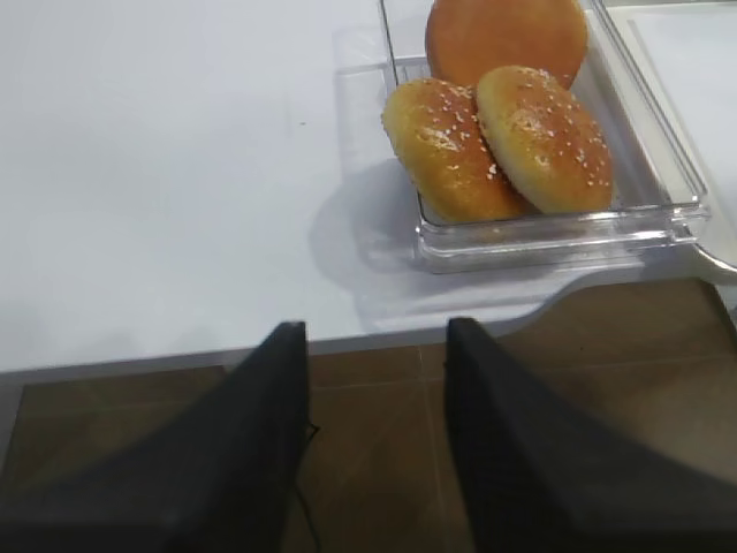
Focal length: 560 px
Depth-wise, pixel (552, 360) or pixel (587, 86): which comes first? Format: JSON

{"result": "pixel (587, 86)"}

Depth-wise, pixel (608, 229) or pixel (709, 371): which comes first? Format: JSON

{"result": "pixel (608, 229)"}

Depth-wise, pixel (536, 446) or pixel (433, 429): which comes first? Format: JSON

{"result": "pixel (536, 446)"}

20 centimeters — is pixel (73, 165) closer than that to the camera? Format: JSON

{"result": false}

